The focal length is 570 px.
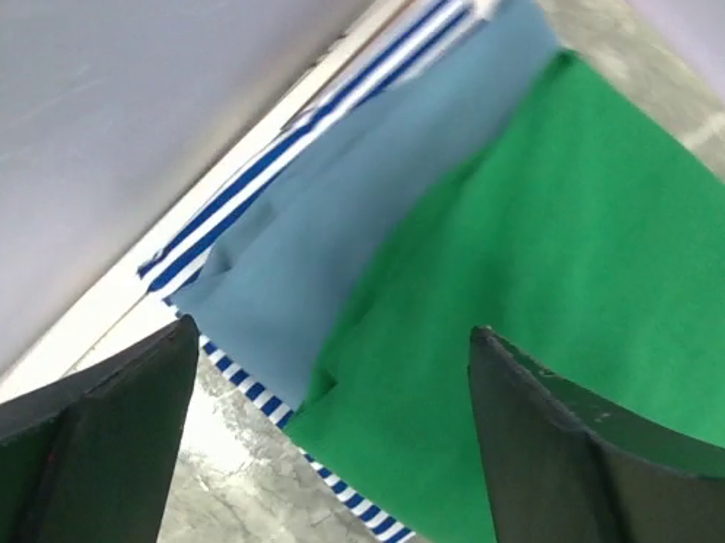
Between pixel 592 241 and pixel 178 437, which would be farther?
pixel 592 241

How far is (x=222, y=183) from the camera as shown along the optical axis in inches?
10.87

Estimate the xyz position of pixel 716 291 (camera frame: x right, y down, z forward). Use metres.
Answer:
(0.145, 0.008, 0.233)

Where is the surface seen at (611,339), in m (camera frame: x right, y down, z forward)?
(0.101, 0.027, 0.232)

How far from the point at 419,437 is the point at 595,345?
80 millimetres

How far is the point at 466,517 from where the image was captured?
0.231m

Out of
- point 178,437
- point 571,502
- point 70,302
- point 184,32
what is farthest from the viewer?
point 70,302

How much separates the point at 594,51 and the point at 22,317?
0.302 metres

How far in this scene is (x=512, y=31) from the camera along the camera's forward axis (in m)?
0.224

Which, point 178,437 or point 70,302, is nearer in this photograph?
point 178,437

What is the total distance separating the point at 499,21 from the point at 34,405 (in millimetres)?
207

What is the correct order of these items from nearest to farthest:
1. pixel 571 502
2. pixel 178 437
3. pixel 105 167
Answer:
1. pixel 571 502
2. pixel 178 437
3. pixel 105 167

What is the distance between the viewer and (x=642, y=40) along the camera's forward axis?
0.909ft

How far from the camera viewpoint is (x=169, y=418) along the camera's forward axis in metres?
0.127

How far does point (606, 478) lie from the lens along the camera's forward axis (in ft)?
0.228

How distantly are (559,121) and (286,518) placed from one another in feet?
0.722

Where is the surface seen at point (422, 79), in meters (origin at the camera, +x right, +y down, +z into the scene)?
(0.024, -0.076, 0.226)

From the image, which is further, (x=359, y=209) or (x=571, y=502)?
(x=359, y=209)

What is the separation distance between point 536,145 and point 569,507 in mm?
168

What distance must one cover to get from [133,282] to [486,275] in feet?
0.567

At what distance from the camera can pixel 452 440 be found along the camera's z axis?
0.745ft

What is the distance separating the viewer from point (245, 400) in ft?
0.911

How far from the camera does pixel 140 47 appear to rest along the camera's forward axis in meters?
0.180
